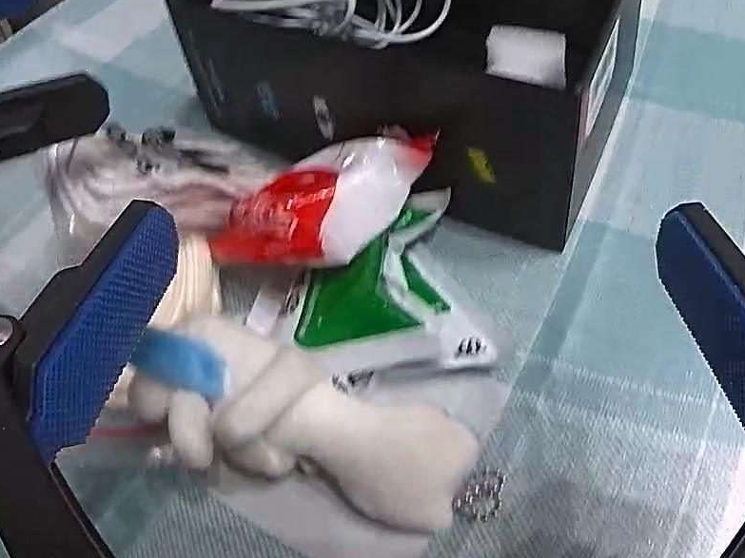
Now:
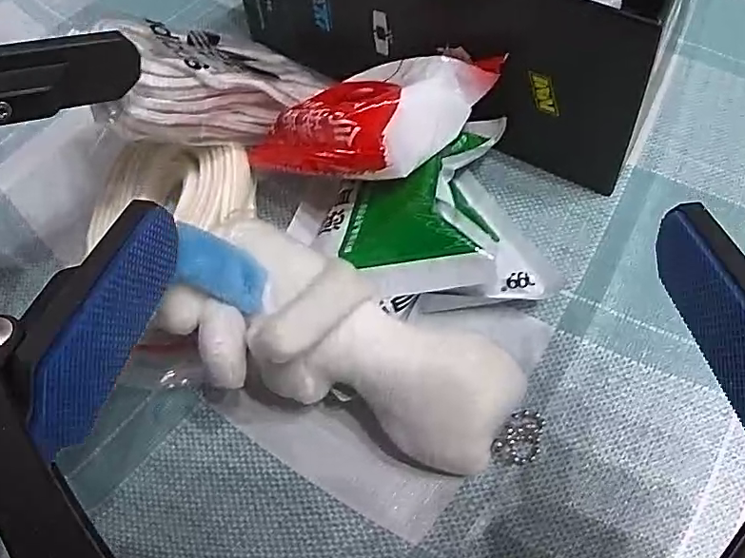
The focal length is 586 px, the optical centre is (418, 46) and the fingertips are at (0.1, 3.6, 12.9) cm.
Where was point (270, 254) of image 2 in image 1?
[227, 344]
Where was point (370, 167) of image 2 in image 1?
[313, 257]
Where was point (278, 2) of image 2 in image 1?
[228, 92]
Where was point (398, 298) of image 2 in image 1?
[352, 375]
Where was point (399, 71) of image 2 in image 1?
[339, 157]
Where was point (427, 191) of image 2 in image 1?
[370, 273]
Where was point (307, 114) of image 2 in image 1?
[255, 207]
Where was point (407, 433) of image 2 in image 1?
[369, 499]
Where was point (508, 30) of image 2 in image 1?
[442, 107]
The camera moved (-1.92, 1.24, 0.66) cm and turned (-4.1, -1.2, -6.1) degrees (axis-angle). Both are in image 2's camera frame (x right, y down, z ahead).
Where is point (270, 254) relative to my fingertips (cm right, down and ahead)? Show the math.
In image 1: (227, 344)
Lens distortion: too large to triangulate
Estimated depth ≈ 13.3 cm
Right of the camera ≈ -3.6 cm
Down from the camera ≈ 5.1 cm
From the fingertips = (right, down, depth) − fingertips = (-3.6, 5.1, 13.3) − (0.1, 3.6, 12.9) = (-3.7, 1.5, 0.4) cm
Between the fingers? maybe
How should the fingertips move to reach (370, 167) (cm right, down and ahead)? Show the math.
In image 1: (313, 257)
Lens distortion: too large to triangulate
Estimated depth ≈ 15.4 cm
Right of the camera = (x − centre x) × depth ÷ focal length = (370 − 418) × 15.4 ÷ 586 = -1.3 cm
Down from the camera = (y − centre y) × depth ÷ focal length = (167 − 46) × 15.4 ÷ 586 = 3.2 cm
From the fingertips = (right, down, depth) − fingertips = (-1.3, 3.2, 15.4) − (0.1, 3.6, 12.9) = (-1.4, -0.4, 2.5) cm
Between the fingers? no
